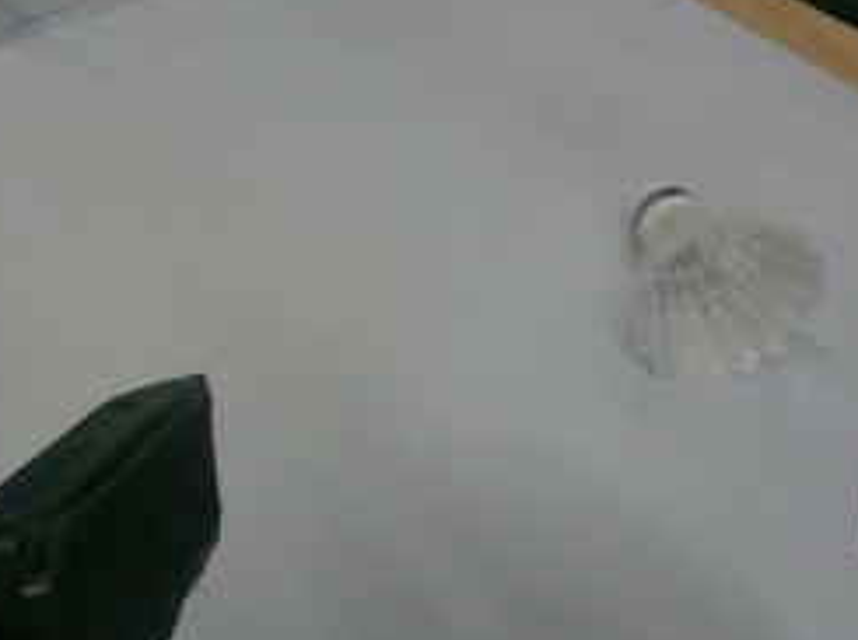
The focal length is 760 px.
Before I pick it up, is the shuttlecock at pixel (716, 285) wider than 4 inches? no
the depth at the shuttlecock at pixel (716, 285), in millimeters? That's 285 millimeters.
